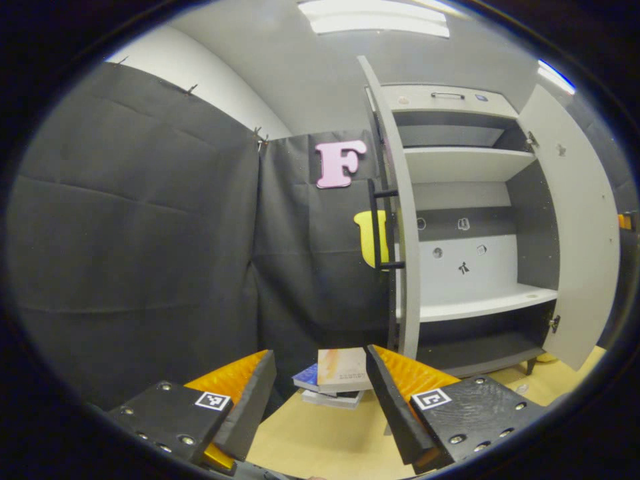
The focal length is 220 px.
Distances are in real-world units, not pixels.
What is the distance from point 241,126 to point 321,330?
1.50 metres

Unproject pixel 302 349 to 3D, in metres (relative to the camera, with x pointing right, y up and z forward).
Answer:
(-0.092, -0.660, 0.999)

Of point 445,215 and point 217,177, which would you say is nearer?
point 445,215

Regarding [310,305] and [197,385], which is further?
[310,305]

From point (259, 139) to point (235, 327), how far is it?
1.38 meters

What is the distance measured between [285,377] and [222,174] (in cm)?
134.8

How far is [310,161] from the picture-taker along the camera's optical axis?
3.829 ft

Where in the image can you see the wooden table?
(316, 443)

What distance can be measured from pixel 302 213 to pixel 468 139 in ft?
2.95

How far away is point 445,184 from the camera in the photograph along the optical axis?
712mm

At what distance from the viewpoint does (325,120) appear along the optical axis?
2.95 metres

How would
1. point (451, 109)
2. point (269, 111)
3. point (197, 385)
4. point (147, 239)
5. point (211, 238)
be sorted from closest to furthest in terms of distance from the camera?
point (197, 385)
point (451, 109)
point (147, 239)
point (211, 238)
point (269, 111)

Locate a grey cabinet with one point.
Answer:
[477, 304]

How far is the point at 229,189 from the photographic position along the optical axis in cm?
103.3

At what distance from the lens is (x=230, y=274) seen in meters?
0.96

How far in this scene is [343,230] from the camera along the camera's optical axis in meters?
1.04

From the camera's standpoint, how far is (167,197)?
27.34 inches

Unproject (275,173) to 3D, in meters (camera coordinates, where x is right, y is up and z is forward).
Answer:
(-0.265, 0.453, 1.204)

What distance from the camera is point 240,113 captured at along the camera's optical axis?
1881 mm
